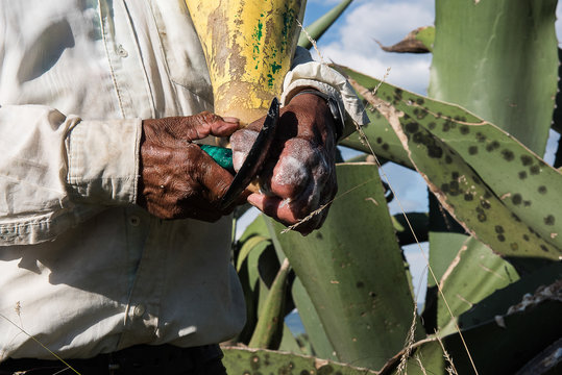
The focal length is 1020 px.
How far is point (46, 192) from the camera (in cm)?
120.8
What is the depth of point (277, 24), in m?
1.38
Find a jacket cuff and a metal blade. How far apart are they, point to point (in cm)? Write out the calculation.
Jacket cuff: pixel (104, 160), depth ~ 120.9 cm
Metal blade: pixel (253, 156), depth ~ 114.6 cm
Gap across the image ~ 17.9 cm
Depth gap = 120.9 - 114.6 = 6.3 cm
Straight-line distance = sqrt(gap across the image**2 + depth gap**2) = sqrt(17.9**2 + 6.3**2) = 19.0 cm
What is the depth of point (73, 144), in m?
1.21
